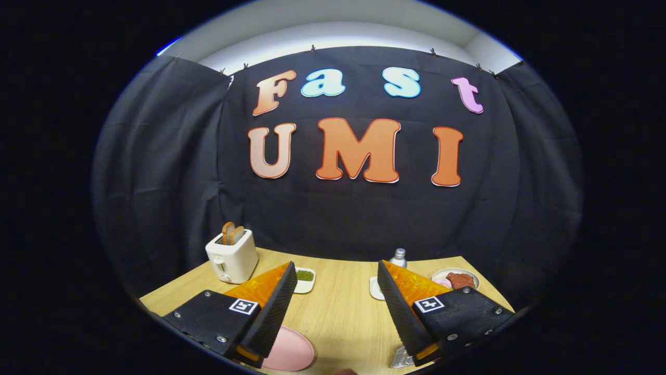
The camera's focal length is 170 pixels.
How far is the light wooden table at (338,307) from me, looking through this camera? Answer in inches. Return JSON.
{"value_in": 16.1}
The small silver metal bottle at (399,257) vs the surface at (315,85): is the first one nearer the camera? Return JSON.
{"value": true}
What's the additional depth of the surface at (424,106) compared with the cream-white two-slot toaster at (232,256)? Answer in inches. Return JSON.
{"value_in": 7.3}
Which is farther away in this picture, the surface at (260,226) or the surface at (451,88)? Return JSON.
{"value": "surface at (260,226)"}
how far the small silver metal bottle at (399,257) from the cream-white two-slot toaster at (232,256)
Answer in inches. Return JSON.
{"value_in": 19.9}
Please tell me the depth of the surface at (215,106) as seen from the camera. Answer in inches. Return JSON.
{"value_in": 29.7}
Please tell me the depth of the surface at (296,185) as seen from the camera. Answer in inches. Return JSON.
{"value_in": 32.7}
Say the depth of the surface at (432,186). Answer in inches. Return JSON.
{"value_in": 27.1}
